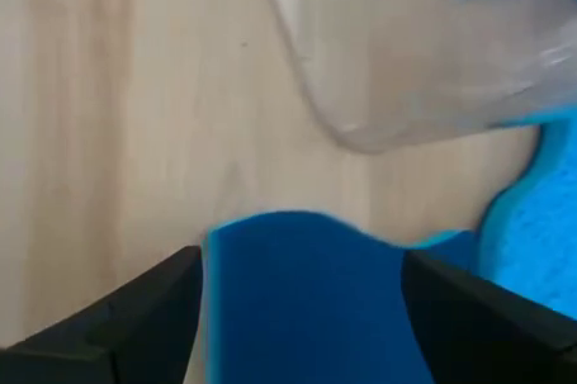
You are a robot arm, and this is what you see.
Is the fingertip distance to the blue sponge @ (312,344) shorter than 10 cm?
Yes

